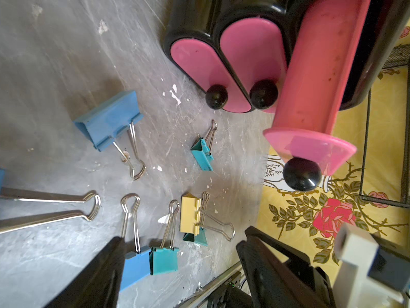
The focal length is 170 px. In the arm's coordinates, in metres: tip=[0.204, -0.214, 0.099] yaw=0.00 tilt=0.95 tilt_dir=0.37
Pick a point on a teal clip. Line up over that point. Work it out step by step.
Teal clip: at (198, 238)
Where the gripper would land: (98, 199)
Offset right in the image ≈ 0.144 m
Offset up in the image ≈ -0.111 m
Image right, in the arm's axes = (cos(yaw), sin(yaw)) = (cos(0.00), sin(0.00)) = (1.000, 0.000)
Image up, in the arm's axes = (-sin(yaw), cos(yaw)) = (0.000, 1.000)
Move = offset right × image right + offset up × image up = 0.144 × (1.000, 0.000) + (-0.111) × (0.000, 1.000) = (0.144, -0.111) m
Goal = tip + move = (0.204, -0.214) + (0.144, -0.111) = (0.348, -0.325) m
Distance to move = √(0.144² + (-0.111)²) = 0.182 m
Lined up already (within 0.02 m)? 0.182 ≥ 0.02, so no
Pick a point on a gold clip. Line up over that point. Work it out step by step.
Gold clip: at (189, 216)
Where the gripper would land: (98, 199)
Offset right in the image ≈ 0.123 m
Offset up in the image ≈ -0.066 m
Image right, in the arm's axes = (cos(yaw), sin(yaw)) = (cos(0.00), sin(0.00)) = (1.000, 0.000)
Image up, in the arm's axes = (-sin(yaw), cos(yaw)) = (0.000, 1.000)
Move = offset right × image right + offset up × image up = 0.123 × (1.000, 0.000) + (-0.066) × (0.000, 1.000) = (0.123, -0.066) m
Goal = tip + move = (0.204, -0.214) + (0.123, -0.066) = (0.327, -0.280) m
Distance to move = √(0.123² + (-0.066)²) = 0.140 m
Lined up already (within 0.02 m)? 0.140 ≥ 0.02, so no
